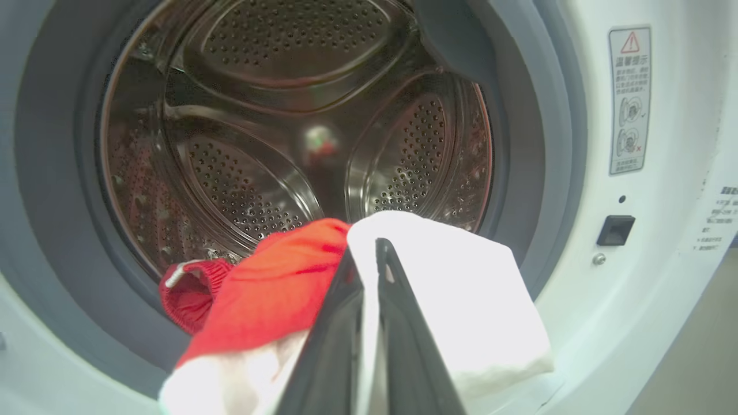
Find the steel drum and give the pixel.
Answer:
[259,143]

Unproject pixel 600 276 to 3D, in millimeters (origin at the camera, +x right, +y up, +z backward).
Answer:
(153, -50, -178)

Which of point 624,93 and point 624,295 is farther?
point 624,295

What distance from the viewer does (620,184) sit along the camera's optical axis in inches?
6.10

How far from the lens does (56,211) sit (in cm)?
15.4

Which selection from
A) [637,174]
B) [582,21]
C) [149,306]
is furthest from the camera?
[149,306]

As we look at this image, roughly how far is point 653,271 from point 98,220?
370 mm

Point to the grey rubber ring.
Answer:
[51, 230]

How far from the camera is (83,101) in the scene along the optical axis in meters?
0.16

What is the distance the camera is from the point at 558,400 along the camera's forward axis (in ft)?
0.66

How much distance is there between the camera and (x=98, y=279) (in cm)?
18.0

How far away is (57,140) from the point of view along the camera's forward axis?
0.15 m

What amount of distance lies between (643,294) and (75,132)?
36.9cm

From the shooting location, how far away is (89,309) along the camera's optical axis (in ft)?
0.55

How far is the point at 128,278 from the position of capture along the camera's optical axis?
8.03 inches

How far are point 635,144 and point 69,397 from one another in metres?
0.38

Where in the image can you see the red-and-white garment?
[271, 288]

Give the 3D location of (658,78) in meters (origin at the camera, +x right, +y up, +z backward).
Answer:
(0.147, 0.062, -0.133)

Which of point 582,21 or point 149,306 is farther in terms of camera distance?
point 149,306
